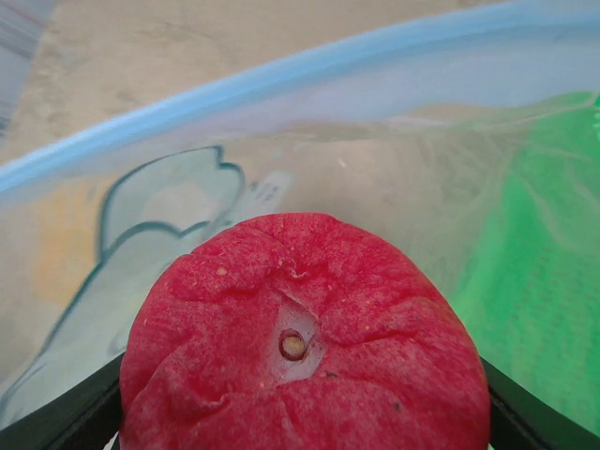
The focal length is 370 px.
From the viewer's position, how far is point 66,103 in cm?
43.5

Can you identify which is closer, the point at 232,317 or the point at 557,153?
the point at 232,317

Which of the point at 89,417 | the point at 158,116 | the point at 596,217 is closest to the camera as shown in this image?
the point at 89,417

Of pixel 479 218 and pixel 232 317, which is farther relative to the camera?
pixel 479 218

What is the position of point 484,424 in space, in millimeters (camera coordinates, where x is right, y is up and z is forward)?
(34, -36, 66)

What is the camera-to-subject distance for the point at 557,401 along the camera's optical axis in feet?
0.83

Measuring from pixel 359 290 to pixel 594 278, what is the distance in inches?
10.09

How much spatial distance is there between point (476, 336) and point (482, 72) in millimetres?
202

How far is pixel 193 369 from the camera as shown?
70 millimetres

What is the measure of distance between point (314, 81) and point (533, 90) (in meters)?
0.17

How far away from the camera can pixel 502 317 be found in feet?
0.88

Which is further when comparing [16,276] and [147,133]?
[16,276]

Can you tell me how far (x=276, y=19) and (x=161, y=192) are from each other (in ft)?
0.67

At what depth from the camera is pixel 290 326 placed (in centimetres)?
8.1

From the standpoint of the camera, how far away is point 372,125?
312 mm

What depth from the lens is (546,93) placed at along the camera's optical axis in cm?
27.0

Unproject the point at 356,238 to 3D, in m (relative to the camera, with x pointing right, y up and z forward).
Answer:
(0.015, -0.004, 0.093)

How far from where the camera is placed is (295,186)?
33.1 cm

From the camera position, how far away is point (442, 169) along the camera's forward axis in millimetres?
291

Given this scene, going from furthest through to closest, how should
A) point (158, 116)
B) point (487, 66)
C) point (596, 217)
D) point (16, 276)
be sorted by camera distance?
point (16, 276) → point (158, 116) → point (487, 66) → point (596, 217)

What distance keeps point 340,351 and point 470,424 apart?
0.03 meters

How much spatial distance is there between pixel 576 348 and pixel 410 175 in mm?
167

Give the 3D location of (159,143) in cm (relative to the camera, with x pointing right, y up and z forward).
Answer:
(-14.4, 8.2, 38.4)
